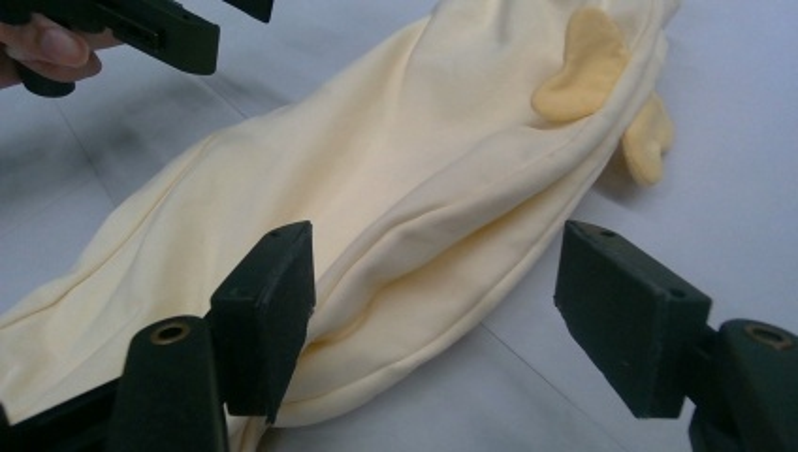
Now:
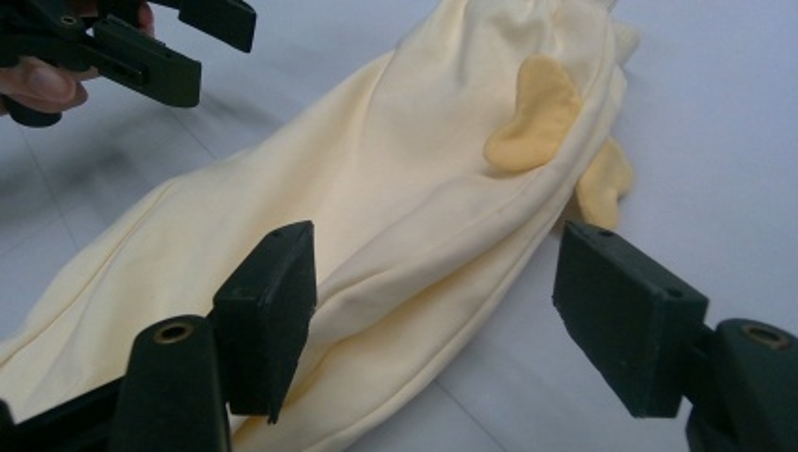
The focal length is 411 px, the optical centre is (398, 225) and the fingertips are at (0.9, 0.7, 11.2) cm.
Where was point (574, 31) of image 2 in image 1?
out of view
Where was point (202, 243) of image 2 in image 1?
[245, 193]
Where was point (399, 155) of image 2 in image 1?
[440, 112]
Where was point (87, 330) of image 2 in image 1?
[140, 270]
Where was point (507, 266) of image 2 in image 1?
[556, 210]
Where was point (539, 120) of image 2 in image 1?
[587, 72]
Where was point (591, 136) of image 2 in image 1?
[638, 88]
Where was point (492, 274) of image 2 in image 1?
[542, 217]
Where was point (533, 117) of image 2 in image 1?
[581, 69]
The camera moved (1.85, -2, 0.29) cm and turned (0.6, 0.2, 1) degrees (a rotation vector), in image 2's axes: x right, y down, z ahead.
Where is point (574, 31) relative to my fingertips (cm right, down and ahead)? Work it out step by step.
Match in image 1: out of view, so can't triangulate
Estimated depth ≈ 17.4 cm
Right of the camera ≈ 7.6 cm
Down from the camera ≈ -8.3 cm
Offset = (right, down, depth) - fingertips = (7.6, -8.3, 17.4) - (0.9, 0.7, 11.2) = (6.7, -9.0, 6.2) cm
Would the fingertips close on that exact spot? no
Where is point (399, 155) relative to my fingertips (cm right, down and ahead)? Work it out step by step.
Match in image 1: (440, 112)
Lens distortion: small
Corrected for the turn = (440, 112) rotated by (-0.6, -0.2, -1) degrees = (436, 116)
Shift in y = 116 - 155 = -39 px
Pixels from centre = 116 - 225 = -109 px
Depth = (focal length * move down - pixels from centre * move ahead) / shift = (411 * (-2) - (-109) * 0.29) / (-39) = (-822 - (-31.61)) / (-39) = -790.39 / (-39) = 20.3 cm
Right of the camera = (x - centre x) * depth / focal length = (399 - 398) * 20.3 / 411 = 0.0 cm
Down from the camera = (y - centre y) * depth / focal length = (155 - 225) * 20.3 / 411 = -3.5 cm
Offset = (right, down, depth) - fingertips = (0.0, -3.5, 20.3) - (0.9, 0.7, 11.2) = (-0.9, -4.2, 9.1) cm
Would the fingertips close on that exact spot? no
